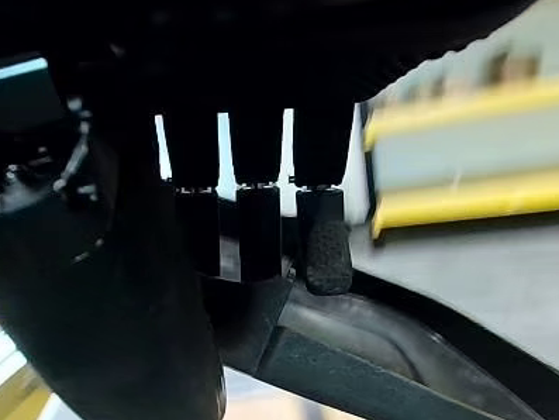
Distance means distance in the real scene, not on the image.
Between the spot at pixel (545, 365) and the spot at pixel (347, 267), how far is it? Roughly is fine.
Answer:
~15 cm
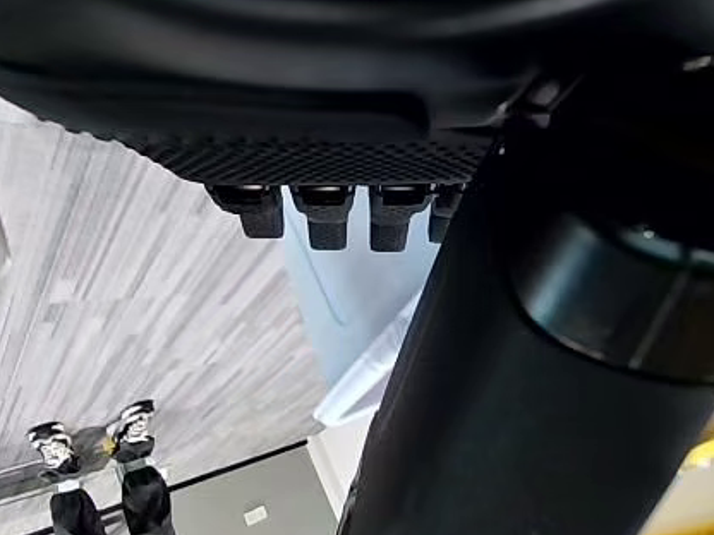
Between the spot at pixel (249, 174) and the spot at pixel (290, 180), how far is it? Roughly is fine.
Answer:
~1 cm
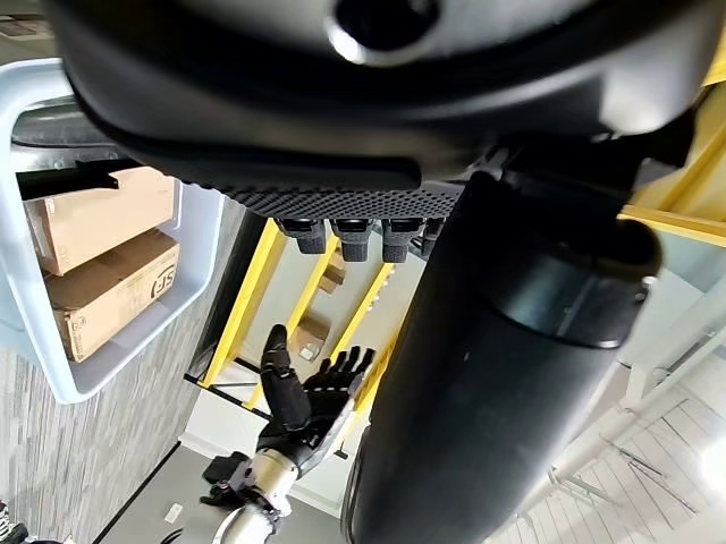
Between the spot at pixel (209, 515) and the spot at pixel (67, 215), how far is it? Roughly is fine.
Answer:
~46 cm
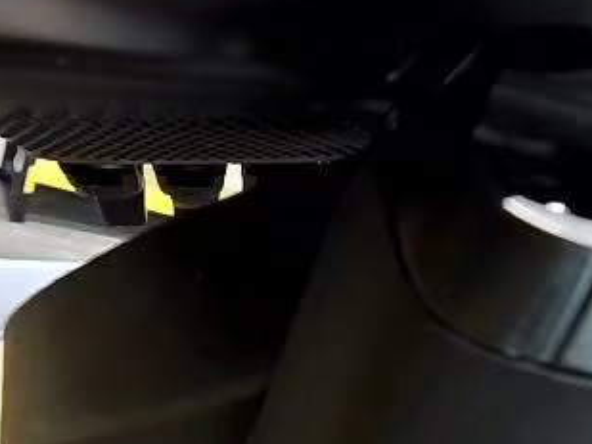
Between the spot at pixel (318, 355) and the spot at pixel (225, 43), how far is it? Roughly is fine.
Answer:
~4 cm
